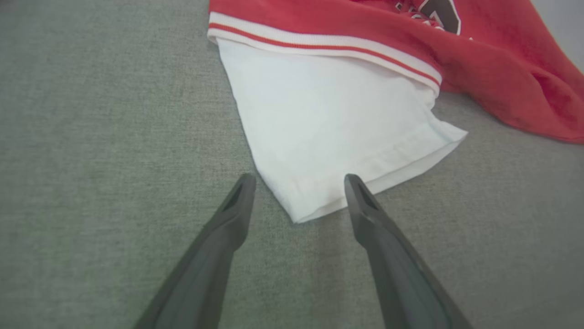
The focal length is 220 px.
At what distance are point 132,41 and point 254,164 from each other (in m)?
0.11

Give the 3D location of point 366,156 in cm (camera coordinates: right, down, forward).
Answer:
(4.5, -1.1, 13.1)

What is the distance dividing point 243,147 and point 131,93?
67mm

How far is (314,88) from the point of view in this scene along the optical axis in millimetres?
143

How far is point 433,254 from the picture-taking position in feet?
0.39

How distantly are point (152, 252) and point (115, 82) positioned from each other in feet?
0.31

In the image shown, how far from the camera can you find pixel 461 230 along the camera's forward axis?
12.8 centimetres

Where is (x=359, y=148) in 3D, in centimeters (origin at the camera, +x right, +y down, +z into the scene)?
(4.1, -1.5, 13.3)

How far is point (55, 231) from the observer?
84 mm

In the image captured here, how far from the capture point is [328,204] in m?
0.12

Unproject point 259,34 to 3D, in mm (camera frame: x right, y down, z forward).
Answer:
(-21, -90, 140)

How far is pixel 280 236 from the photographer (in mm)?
105

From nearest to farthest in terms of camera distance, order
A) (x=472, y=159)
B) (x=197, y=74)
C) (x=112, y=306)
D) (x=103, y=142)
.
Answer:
(x=112, y=306)
(x=103, y=142)
(x=197, y=74)
(x=472, y=159)

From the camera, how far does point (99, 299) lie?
0.265ft

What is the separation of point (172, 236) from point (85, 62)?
11.3 centimetres

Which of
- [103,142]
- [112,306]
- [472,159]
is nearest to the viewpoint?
[112,306]

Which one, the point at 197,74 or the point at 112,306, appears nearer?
the point at 112,306

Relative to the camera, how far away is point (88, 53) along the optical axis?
0.397 ft

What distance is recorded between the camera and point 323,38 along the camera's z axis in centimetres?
14.9

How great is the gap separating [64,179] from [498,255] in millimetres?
232

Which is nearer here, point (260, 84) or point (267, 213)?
point (267, 213)

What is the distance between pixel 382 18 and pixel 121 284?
0.20 metres

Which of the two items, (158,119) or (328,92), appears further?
(328,92)
